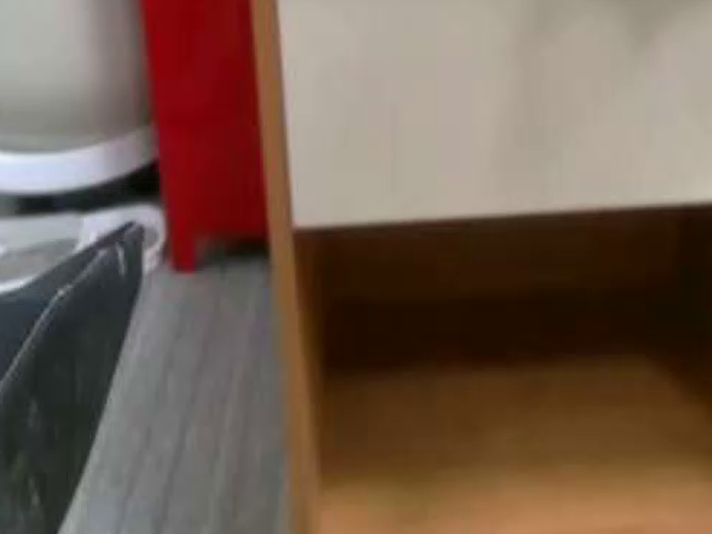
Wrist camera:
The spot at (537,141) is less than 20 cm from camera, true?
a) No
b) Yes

a

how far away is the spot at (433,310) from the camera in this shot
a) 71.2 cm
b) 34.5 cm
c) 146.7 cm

a

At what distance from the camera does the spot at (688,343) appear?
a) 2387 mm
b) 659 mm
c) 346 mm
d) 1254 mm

b

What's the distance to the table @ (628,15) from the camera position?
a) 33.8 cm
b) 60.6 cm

a

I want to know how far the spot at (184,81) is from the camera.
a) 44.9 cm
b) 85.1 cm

b

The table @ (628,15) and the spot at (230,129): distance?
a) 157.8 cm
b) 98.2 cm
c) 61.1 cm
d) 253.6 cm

c

